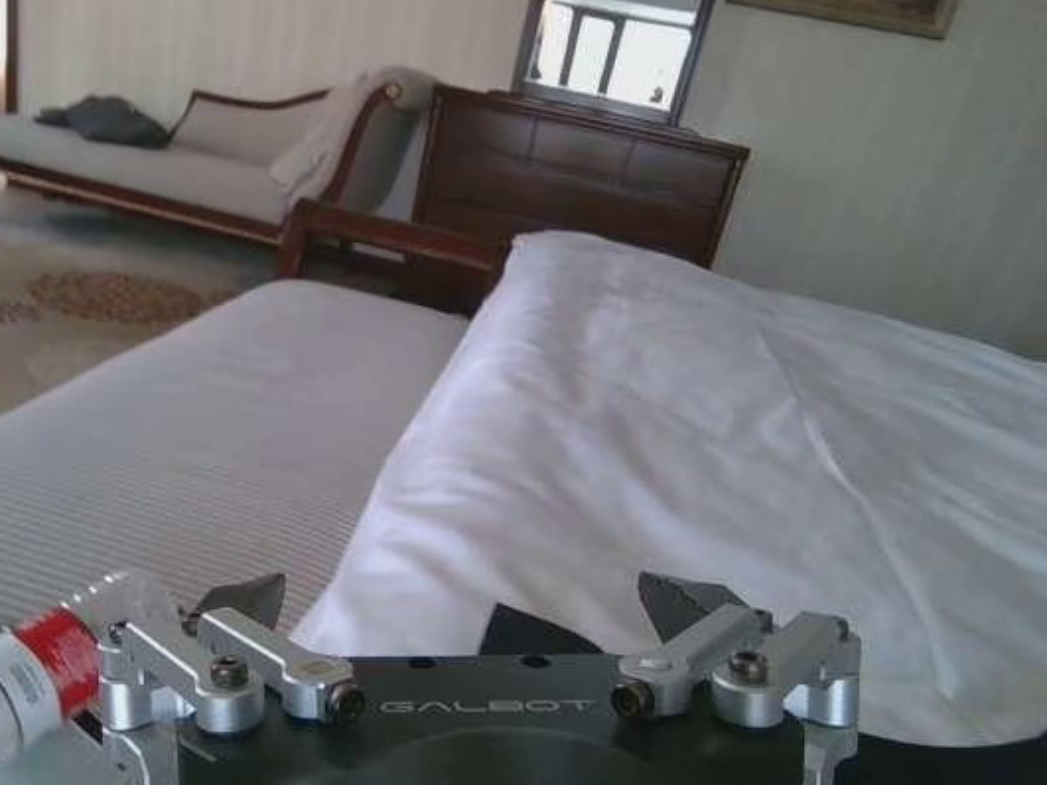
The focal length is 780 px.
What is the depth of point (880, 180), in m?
3.04
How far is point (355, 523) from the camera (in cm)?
76.2
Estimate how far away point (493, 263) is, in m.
1.51
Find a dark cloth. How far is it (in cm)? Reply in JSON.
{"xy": [109, 119], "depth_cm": 309.8}
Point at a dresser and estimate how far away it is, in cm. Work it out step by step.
Location: (517, 164)
Endpoints: (424, 152), (729, 207)
Span in pixels = √((729 - 424)² + (207 - 152)²) = 310 px
Real span ≈ 112.6 cm
Distance from the camera = focal length × real span / span in pixels = 780 × 112.6 / 310 = 283.3 cm
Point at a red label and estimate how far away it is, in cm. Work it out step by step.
Location: (60, 642)
Endpoints: (42, 618), (90, 698)
Span in pixels = √((90 - 42)² + (698 - 618)²) = 93 px
Real span ≈ 5.4 cm
Distance from the camera = focal length × real span / span in pixels = 780 × 5.4 / 93 = 45.3 cm
